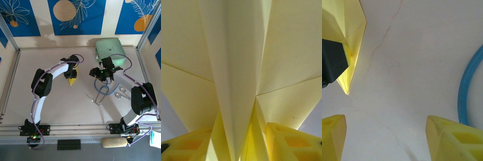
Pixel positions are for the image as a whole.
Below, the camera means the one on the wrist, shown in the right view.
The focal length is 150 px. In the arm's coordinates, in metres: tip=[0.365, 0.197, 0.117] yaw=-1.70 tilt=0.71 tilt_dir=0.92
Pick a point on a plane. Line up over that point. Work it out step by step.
Plane: pixel (338, 17)
Where the gripper would land: (440, 87)
Error right in the picture ~ -0.171 m
Error up in the picture ~ 0.096 m
Picture right, in the arm's axes = (cos(yaw), sin(yaw)) = (cos(-1.70), sin(-1.70)) = (-0.129, -0.992)
Picture up, in the arm's axes = (-sin(yaw), cos(yaw)) = (0.992, -0.129)
Move = error right * picture right + error up * picture up = -0.171 * (-0.129, -0.992) + 0.096 * (0.992, -0.129) = (0.117, 0.157) m
Goal = tip + move = (0.365, 0.197) + (0.117, 0.157) = (0.482, 0.354) m
Distance to move = sqrt(0.117**2 + 0.157**2) = 0.196 m
Lined up before moving (within 0.02 m)? 0.196 >= 0.02, so no
